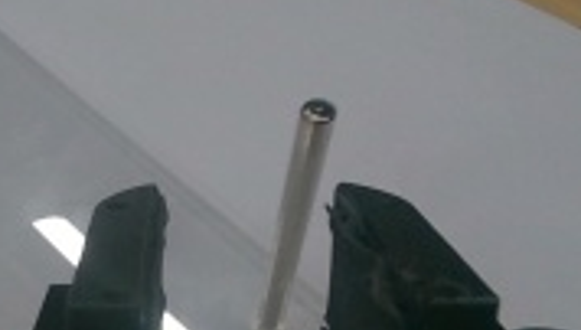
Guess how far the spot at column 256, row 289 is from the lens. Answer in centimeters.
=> Roughly 17.5 cm from the viewpoint.
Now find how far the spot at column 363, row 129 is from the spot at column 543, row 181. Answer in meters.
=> Around 0.054 m, point to point.
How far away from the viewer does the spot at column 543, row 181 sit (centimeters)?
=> Maybe 22.0 cm.
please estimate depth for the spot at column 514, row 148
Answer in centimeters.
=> The spot at column 514, row 148 sits about 22.9 cm away.
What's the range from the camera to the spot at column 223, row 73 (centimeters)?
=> Roughly 23.6 cm from the viewpoint.
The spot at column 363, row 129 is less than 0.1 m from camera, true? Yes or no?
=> no
